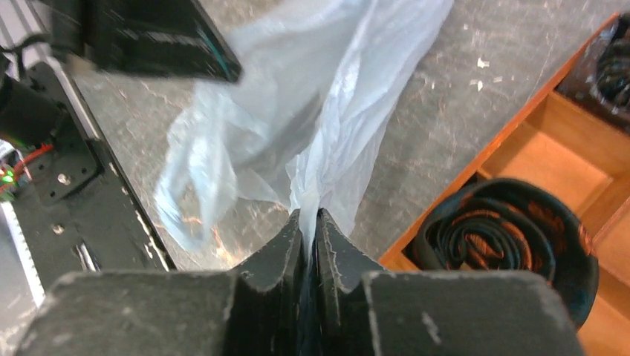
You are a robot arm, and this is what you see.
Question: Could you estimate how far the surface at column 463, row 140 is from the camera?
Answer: Somewhere near 0.289 metres.

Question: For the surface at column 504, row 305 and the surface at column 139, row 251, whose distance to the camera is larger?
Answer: The surface at column 139, row 251 is deeper.

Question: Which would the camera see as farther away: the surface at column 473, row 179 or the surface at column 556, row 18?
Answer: The surface at column 556, row 18 is farther.

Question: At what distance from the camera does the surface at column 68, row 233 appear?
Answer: The camera is 0.325 metres from the surface at column 68, row 233.

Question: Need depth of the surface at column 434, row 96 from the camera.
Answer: Roughly 0.306 metres.

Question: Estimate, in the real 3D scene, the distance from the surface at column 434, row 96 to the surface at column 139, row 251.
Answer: Around 0.321 metres, point to point.

